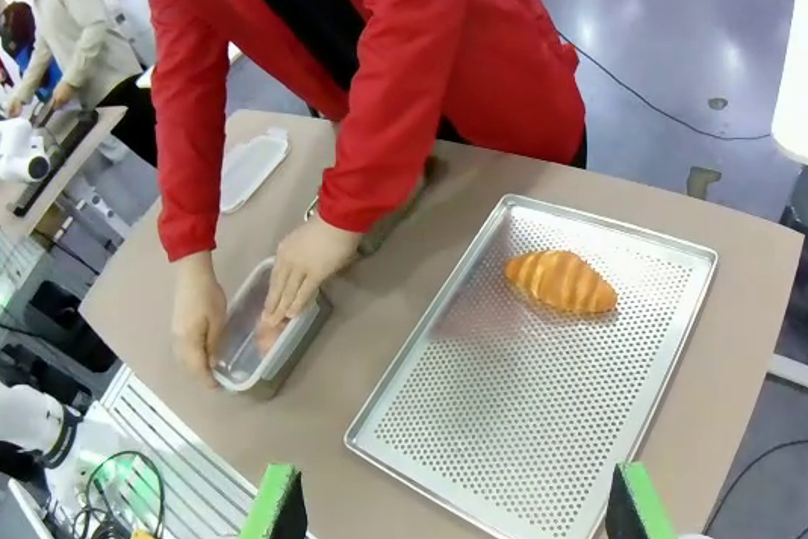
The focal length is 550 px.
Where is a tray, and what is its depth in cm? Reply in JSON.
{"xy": [533, 385], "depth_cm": 61.2}
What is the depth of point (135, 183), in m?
2.901
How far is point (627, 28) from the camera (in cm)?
231.5
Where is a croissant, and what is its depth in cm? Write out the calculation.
Location: (562, 280)
Edges: (510, 283), (610, 283)
Apparent size = 610 - 510 = 100 px
Actual size ≈ 12.0 cm
Distance = focal length · actual size / apparent size = 550 · 12.0 / 100 = 66.0 cm
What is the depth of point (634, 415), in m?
0.555
